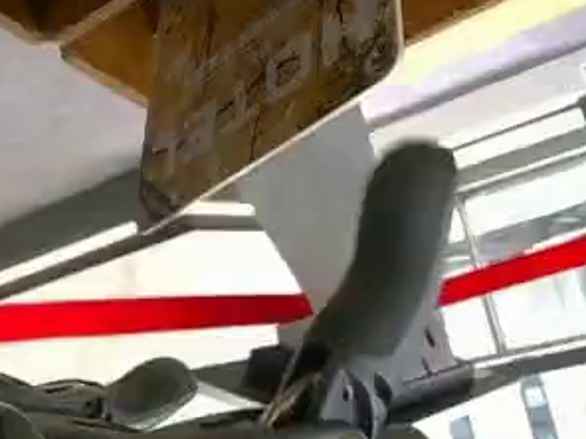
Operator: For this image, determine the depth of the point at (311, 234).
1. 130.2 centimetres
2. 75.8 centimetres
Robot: 1. 130.2 centimetres
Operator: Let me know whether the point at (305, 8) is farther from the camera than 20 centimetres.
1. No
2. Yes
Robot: 1. No
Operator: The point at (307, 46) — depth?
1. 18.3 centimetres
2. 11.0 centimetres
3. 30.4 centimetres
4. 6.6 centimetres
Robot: 2. 11.0 centimetres
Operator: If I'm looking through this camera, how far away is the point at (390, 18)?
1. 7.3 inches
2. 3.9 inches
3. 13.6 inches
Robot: 2. 3.9 inches
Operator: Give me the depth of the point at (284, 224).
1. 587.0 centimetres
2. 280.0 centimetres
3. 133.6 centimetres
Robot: 3. 133.6 centimetres
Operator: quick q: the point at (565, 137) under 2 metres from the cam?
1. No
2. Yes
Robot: 1. No
